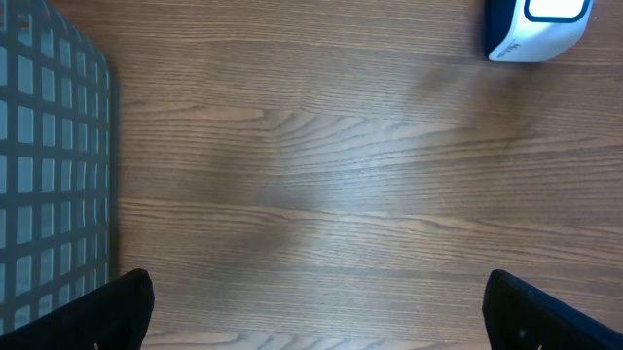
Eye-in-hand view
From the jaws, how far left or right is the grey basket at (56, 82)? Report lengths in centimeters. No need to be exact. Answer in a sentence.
To be in line with the grey basket at (56, 82), the fingertips should slide 21 centimeters left.
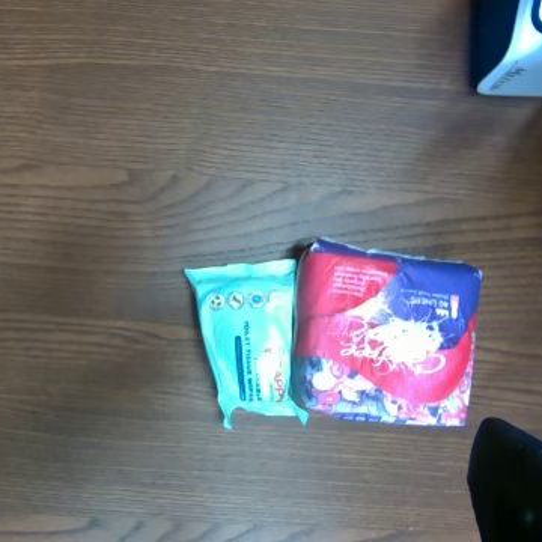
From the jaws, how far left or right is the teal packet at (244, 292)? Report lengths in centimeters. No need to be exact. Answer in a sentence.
To be in line with the teal packet at (244, 292), the fingertips should slide 3 centimeters right.
